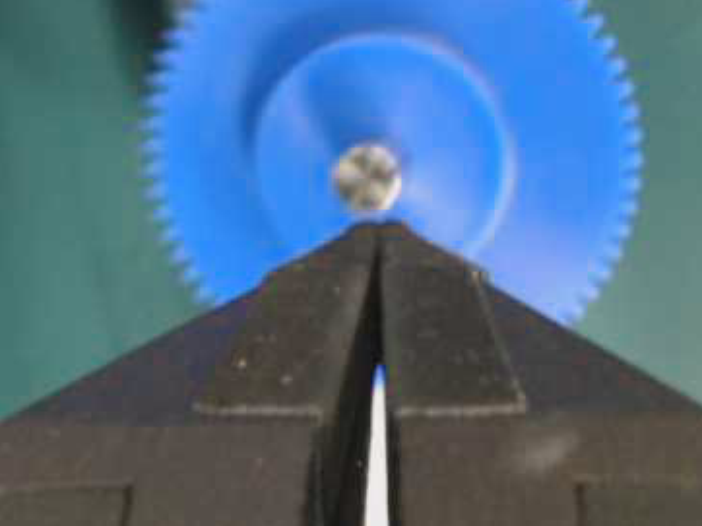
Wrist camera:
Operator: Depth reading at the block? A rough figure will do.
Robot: This photo doesn't show any block.
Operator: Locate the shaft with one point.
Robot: (x=369, y=177)
